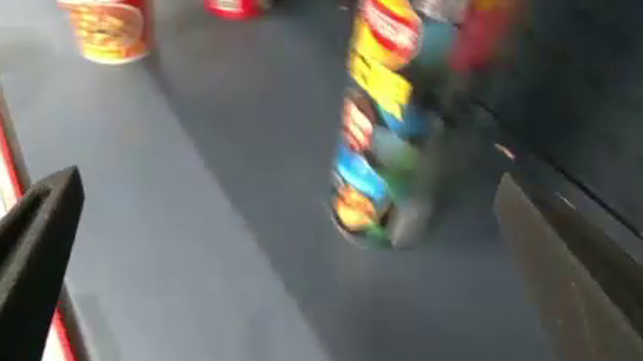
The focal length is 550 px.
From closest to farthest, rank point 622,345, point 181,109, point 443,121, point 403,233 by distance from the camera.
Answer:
point 622,345 < point 443,121 < point 403,233 < point 181,109

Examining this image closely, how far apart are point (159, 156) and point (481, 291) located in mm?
245

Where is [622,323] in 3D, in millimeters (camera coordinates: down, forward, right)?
(22, 87, 45)

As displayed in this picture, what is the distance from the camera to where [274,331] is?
31.7cm

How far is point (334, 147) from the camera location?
0.42 m

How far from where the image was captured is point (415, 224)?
35.4 centimetres

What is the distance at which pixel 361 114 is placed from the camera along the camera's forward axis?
297 millimetres

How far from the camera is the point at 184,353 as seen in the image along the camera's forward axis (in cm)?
30.2

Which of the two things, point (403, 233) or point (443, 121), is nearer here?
point (443, 121)

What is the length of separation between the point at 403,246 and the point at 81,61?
0.33 meters

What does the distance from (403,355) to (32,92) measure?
1.205 feet

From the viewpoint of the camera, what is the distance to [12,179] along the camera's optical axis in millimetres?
373

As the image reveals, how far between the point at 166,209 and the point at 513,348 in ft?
0.77

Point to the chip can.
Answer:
[416,87]

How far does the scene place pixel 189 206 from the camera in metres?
0.37

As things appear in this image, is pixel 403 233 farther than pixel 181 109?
No

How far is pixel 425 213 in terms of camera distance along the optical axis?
0.35 meters

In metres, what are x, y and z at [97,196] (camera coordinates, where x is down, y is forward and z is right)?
(0.011, 0.371, -0.160)
